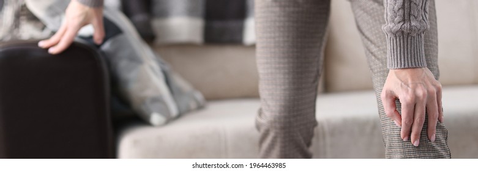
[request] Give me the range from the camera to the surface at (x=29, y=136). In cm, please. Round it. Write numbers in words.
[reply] Two hundred three centimetres
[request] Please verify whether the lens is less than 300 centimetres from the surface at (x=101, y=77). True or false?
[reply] True
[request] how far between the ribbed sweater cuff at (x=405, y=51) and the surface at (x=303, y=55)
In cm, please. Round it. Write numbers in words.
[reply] Forty-seven centimetres
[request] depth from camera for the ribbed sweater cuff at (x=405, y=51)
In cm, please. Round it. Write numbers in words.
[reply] One hundred forty-one centimetres
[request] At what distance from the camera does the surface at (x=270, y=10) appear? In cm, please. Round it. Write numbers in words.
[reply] One hundred eighty-three centimetres
